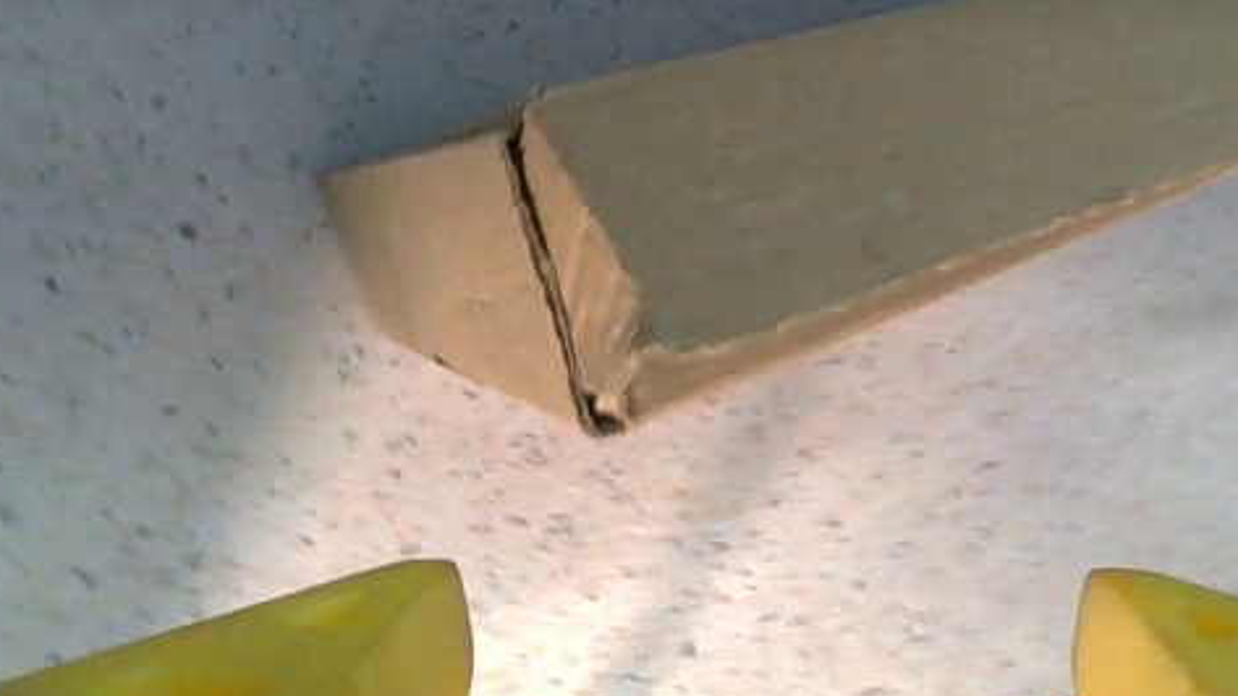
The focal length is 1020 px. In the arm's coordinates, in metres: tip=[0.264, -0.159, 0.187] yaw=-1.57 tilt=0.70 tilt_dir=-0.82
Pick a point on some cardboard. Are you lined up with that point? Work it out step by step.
Cardboard: pixel (666, 228)
Going straight down, the gripper lands at: (389, 375)
Gap right in the image: about 0.000 m
Gap up in the image: about 0.036 m
Image right, in the arm's axes = (cos(yaw), sin(yaw)) = (cos(-1.57), sin(-1.57)) = (0.001, -1.000)
Image up, in the arm's axes = (-sin(yaw), cos(yaw)) = (1.000, 0.001)
Move = gap right * image right + gap up * image up = 0.000 * (0.001, -1.000) + 0.036 * (1.000, 0.001) = (0.036, 0.000) m
Target = tip + move = (0.264, -0.159) + (0.036, 0.000) = (0.300, -0.159) m
Length of the move = sqrt(0.036^2 + 0.000^2) = 0.036 m
Lined up (within 0.02 m)? 0.036 >= 0.02, so no
